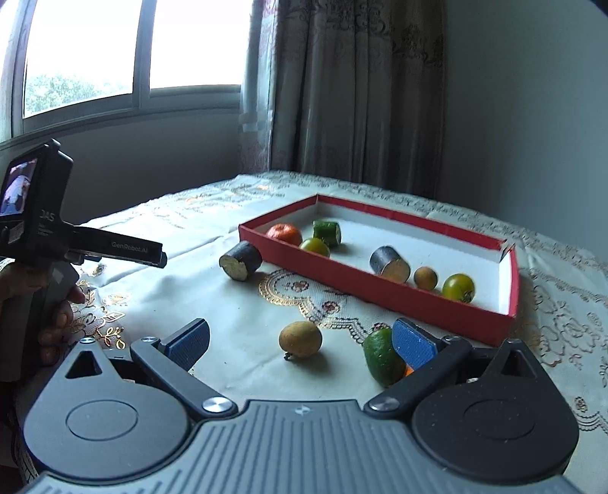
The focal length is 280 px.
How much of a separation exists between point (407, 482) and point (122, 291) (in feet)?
0.99

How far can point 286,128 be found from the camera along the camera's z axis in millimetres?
816

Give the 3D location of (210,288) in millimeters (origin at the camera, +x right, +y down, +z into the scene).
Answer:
(-92, 35, 277)

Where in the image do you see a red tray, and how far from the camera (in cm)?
(384, 290), 24.7 cm

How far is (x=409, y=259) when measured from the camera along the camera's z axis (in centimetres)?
34.0

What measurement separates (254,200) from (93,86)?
0.80m

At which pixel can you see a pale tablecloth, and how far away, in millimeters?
(197, 288), 274 millimeters

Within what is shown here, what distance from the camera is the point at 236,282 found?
0.949 ft

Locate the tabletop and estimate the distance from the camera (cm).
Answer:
(212, 300), 25.8 cm

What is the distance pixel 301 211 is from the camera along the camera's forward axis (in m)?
0.44

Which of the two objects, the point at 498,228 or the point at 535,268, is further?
the point at 498,228

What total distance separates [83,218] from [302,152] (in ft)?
2.61

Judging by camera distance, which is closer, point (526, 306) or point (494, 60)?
point (526, 306)

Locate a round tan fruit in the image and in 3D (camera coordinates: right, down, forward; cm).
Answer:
(300, 339), at (-0.1, 5.9, 19.2)

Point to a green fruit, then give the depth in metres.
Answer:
[382,356], 0.176 metres

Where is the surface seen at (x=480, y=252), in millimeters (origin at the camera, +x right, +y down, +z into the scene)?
(249, -2, 342)

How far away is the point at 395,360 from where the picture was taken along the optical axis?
0.567ft

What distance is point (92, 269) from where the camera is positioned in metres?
0.29

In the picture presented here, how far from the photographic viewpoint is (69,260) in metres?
0.19

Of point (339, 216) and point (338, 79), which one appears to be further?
point (338, 79)

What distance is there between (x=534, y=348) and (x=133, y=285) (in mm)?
412

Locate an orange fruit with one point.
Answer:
[409, 370]

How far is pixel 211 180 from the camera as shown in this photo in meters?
0.94
